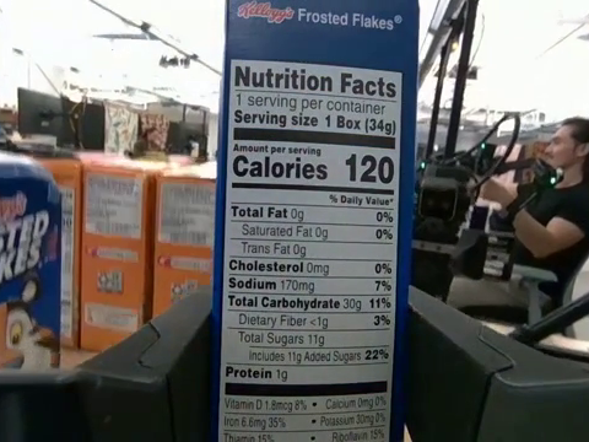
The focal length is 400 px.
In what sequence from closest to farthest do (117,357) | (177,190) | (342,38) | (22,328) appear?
(117,357), (342,38), (22,328), (177,190)

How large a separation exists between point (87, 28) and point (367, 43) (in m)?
4.845

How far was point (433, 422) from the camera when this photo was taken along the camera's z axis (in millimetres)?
76

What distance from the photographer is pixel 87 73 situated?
417.4 cm

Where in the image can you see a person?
[557,195]

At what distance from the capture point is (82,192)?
22.9 centimetres

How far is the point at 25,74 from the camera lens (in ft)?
12.398

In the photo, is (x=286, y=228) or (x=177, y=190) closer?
(x=286, y=228)

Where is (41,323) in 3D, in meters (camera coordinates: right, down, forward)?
(-0.105, 0.042, 0.157)

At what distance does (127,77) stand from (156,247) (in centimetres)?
474.3

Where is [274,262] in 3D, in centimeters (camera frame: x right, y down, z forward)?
(-0.4, 0.8, 7.9)

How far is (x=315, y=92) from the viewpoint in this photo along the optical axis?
0.262 feet

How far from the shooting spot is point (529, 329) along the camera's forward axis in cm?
63.7

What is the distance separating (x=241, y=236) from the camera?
0.255 ft

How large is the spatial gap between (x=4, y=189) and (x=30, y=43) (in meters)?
4.784

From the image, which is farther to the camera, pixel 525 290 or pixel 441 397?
pixel 525 290

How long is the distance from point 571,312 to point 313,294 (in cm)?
67.8

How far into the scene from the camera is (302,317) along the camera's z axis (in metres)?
0.080
